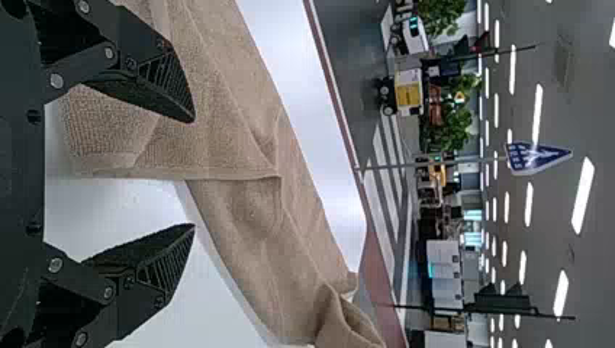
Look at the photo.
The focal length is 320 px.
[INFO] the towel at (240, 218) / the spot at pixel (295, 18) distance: 35.1 centimeters.
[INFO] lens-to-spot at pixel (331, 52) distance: 333.7 centimeters.
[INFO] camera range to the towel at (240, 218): 33.3 centimeters.
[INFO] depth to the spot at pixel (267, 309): 36.9 centimeters.
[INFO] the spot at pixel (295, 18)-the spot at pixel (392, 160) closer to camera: The spot at pixel (295, 18).
